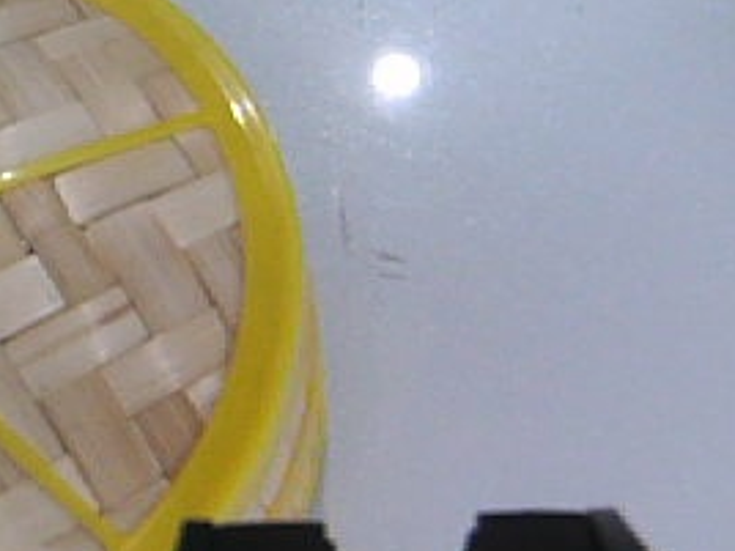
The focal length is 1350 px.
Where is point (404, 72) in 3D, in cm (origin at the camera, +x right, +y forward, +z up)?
(1.4, 51.3, 7.7)

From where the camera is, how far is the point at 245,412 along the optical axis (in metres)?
0.328

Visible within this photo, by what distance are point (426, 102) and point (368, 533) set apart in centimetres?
16.2

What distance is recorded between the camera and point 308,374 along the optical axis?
0.386 m

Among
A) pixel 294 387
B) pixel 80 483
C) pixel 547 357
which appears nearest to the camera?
pixel 80 483

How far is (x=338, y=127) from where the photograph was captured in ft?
1.658

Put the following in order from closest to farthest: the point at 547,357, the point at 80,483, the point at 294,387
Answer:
the point at 80,483 → the point at 294,387 → the point at 547,357

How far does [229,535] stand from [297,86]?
410 millimetres

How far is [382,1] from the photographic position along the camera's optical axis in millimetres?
523

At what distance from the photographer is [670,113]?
0.507 m

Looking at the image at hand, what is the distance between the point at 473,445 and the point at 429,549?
0.039 metres

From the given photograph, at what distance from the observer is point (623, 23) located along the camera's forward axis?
1.704 ft

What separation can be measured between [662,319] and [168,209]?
0.213m

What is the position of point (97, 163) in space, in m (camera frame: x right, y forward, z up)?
(-0.067, 0.338, 0.028)

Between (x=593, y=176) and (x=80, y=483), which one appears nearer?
(x=80, y=483)

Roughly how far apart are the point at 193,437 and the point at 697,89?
0.273m

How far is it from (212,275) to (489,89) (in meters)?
0.207

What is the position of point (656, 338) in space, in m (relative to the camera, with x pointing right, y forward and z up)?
(0.103, 0.478, -0.022)

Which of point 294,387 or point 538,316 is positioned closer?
point 294,387

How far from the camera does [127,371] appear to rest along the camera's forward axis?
0.324 meters

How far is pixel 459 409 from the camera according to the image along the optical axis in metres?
0.470

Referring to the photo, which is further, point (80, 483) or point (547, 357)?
point (547, 357)

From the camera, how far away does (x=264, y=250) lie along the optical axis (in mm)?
340
